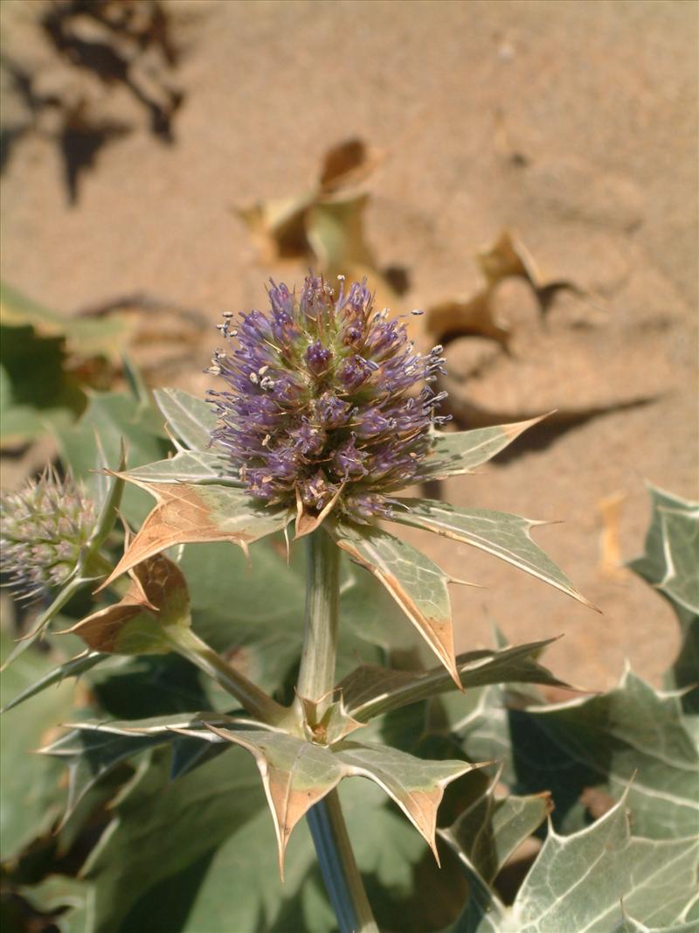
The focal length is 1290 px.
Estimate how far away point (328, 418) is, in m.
0.138
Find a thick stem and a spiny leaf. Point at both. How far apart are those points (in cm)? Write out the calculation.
Thick stem: at (319, 617), depth: about 14.4 cm
Spiny leaf: at (328, 768), depth: about 12.9 cm
Offset in the image plane: about 1.3 cm
Depth offset = 14.4 - 12.9 = 1.5 cm
Distance = sqrt(offset in the image plane^2 + depth offset^2) = sqrt(1.3^2 + 1.5^2) = 2.0 cm
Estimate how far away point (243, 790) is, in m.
0.185
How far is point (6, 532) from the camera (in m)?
0.151
